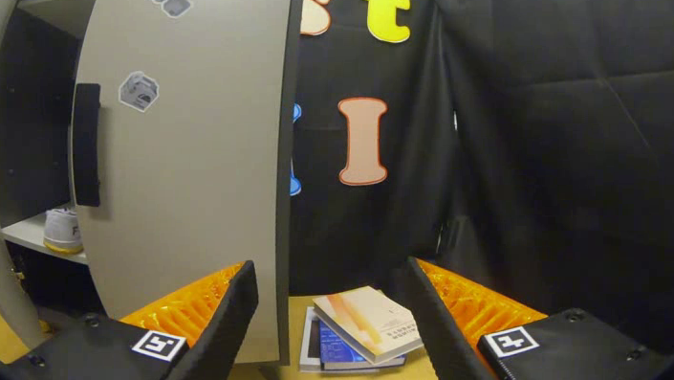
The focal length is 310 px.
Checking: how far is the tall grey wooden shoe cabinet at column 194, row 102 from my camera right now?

Somewhere near 29.7 centimetres.

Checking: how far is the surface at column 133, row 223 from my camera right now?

Somewhere near 30.3 centimetres.

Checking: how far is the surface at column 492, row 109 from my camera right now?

Somewhere near 77.0 centimetres.

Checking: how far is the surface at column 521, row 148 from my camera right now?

Somewhere near 67.9 centimetres.

